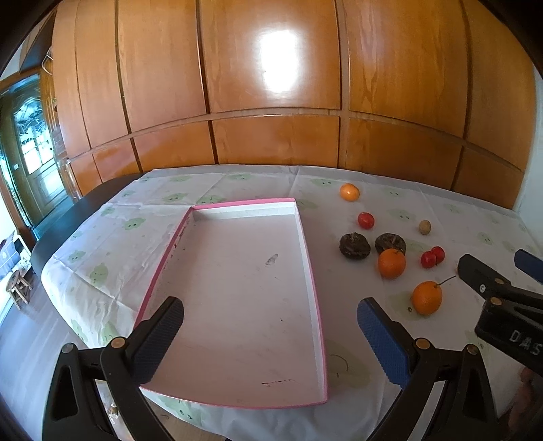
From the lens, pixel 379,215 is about 35 cm away.
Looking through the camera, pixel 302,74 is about 40 cm away.
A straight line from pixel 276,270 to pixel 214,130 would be 50 cm long.
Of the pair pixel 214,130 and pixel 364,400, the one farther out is pixel 214,130.
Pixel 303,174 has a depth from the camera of 50 cm.
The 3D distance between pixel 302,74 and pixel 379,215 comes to 39 cm.
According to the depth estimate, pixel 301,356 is 17 cm from the camera.
